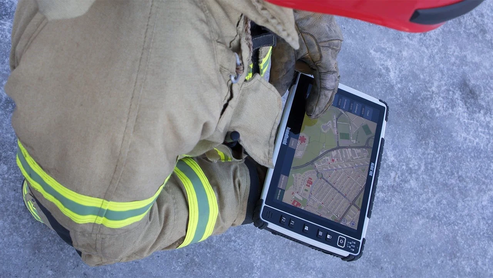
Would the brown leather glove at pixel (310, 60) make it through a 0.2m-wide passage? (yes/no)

Yes.

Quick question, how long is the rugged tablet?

0.276m.

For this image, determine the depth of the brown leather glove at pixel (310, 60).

0.891m.

